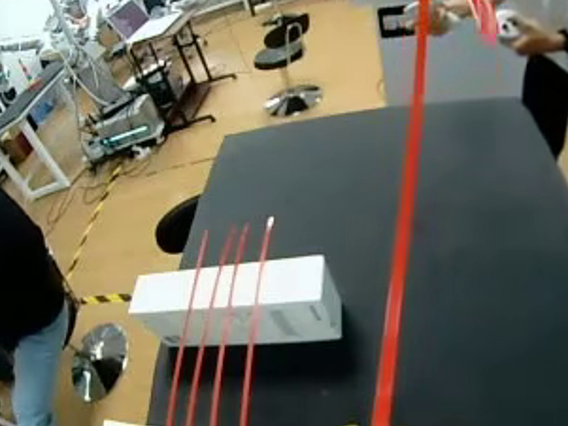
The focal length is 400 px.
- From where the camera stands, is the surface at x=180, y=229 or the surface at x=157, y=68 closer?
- The surface at x=180, y=229
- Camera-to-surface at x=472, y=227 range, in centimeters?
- 56 centimeters
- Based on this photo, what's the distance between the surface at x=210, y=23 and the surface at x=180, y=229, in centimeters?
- 436 centimeters
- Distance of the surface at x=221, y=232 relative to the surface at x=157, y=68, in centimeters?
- 218 centimeters
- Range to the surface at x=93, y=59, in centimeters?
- 255 centimeters
